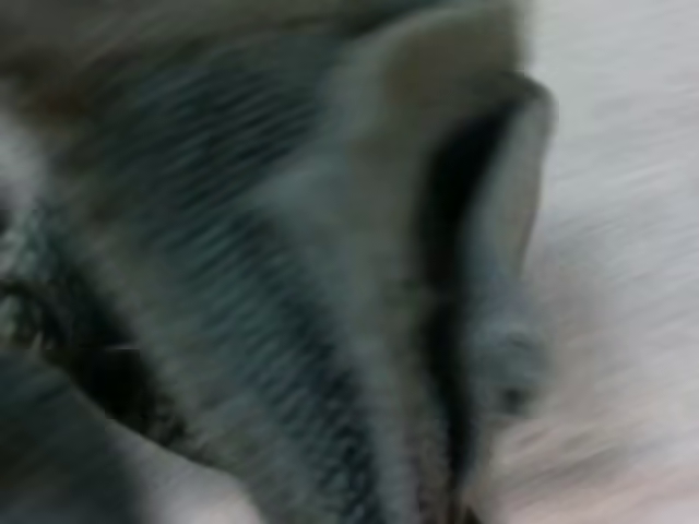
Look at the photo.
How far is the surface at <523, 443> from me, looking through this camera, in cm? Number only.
25.1
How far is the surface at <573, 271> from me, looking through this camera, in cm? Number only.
24.8
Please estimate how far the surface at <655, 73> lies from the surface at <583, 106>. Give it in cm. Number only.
3.3
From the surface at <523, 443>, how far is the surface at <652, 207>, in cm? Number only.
10.2
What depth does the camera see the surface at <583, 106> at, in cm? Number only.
24.3
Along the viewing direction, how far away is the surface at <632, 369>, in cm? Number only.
25.9
